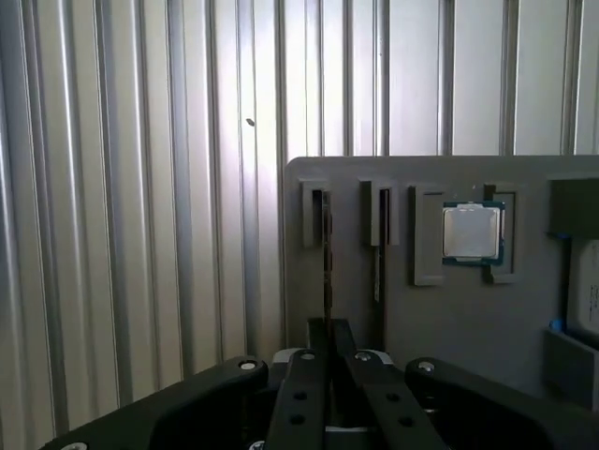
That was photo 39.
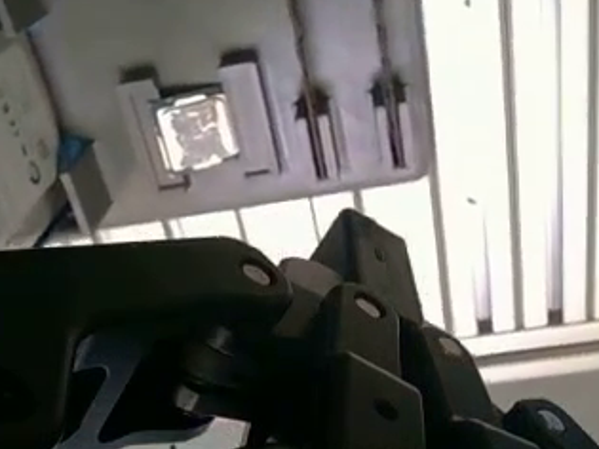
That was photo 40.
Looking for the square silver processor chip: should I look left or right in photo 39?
right
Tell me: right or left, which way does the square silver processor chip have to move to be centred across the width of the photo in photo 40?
right
